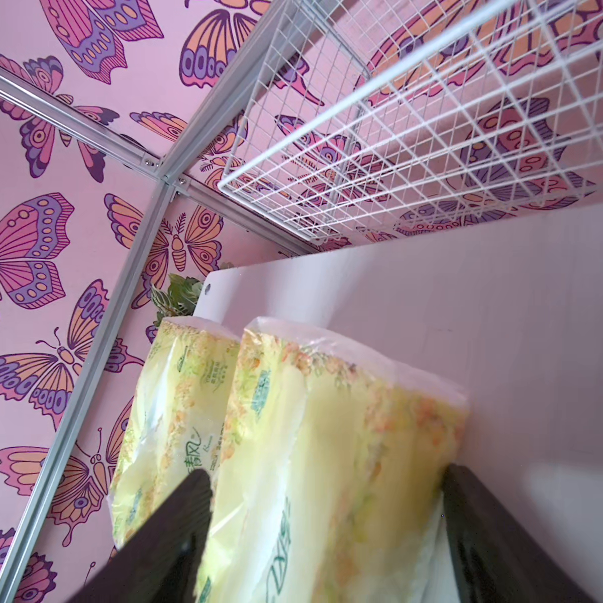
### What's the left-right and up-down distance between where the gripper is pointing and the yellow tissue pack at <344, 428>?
Right by 0.4 centimeters, then up by 1.8 centimeters

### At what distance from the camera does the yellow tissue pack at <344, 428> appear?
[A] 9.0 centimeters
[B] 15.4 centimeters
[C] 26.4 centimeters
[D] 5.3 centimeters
A

